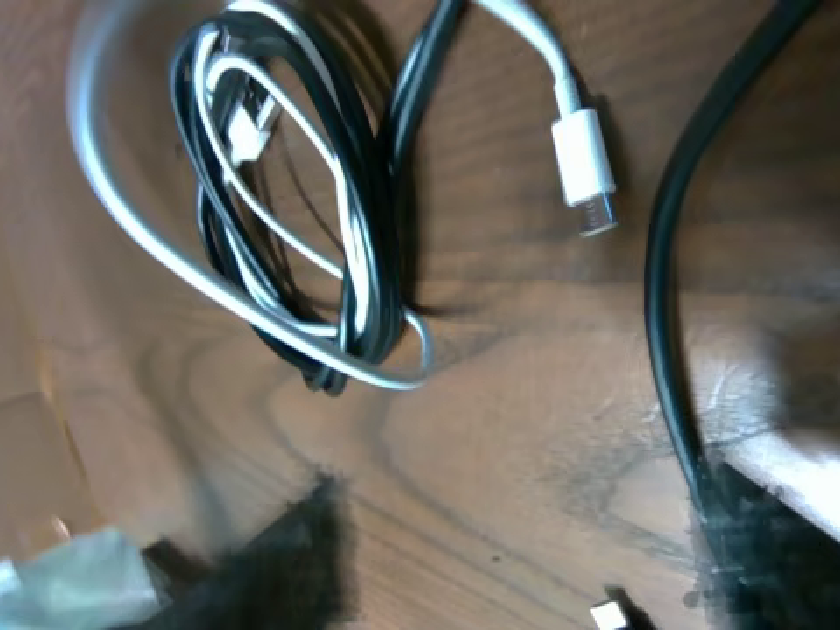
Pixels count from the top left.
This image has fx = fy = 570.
1. Report the longest visible dimension of the plug at (578, 139). Reply in plain English.
The longest measurement of the plug at (578, 139) is around 2.4 centimetres.
2. How far is the plug at (578, 139) from me, looking through this camera? Reply in plain English.
The range from the camera to the plug at (578, 139) is 11.2 centimetres.
